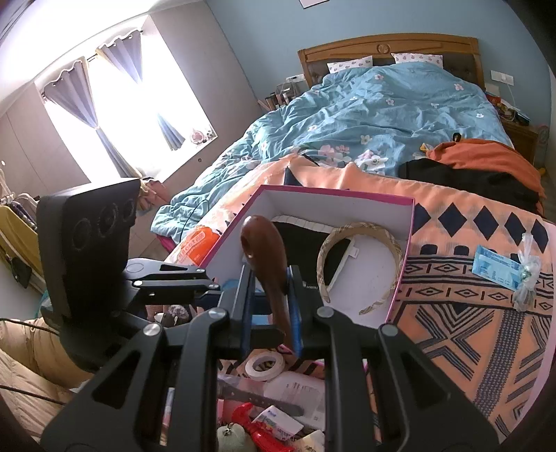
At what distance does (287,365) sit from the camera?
0.267 m

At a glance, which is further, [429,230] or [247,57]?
[247,57]

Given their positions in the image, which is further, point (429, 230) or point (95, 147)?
point (95, 147)

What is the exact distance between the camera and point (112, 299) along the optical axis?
111 mm

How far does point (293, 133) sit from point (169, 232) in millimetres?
844

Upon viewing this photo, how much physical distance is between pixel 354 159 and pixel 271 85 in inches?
86.15

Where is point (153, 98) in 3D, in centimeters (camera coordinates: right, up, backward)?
(-135.3, 138.7, -192.8)

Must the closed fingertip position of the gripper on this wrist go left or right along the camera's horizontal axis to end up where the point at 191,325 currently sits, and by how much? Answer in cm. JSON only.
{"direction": "left", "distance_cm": 3.1}

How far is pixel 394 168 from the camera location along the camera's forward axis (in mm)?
589

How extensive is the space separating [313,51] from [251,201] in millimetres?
2084

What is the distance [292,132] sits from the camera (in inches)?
44.50

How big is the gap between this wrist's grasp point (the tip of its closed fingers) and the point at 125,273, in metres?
0.122

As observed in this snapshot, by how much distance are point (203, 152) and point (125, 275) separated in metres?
2.471

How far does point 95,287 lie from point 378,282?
13.79 inches

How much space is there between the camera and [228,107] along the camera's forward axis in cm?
242.4

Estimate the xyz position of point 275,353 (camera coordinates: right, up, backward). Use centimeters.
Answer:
(0.9, -21.1, -28.5)

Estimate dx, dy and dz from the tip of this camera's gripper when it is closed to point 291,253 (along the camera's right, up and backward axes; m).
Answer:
(0.038, -0.028, -0.249)

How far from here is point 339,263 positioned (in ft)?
1.080

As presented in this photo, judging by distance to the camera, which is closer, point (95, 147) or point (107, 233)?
point (107, 233)

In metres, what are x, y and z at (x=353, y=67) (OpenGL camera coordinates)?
(0.696, 1.236, -1.340)

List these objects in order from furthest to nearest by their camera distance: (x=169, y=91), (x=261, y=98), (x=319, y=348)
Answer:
(x=261, y=98)
(x=169, y=91)
(x=319, y=348)

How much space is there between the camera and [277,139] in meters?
1.111

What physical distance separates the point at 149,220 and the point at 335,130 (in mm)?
1984

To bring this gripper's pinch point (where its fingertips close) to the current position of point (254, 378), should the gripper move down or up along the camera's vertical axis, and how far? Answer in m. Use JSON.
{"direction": "down", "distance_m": 0.190}

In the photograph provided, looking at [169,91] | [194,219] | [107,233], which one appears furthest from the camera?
[169,91]

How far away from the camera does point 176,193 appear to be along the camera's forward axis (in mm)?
2240

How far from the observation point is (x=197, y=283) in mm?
151
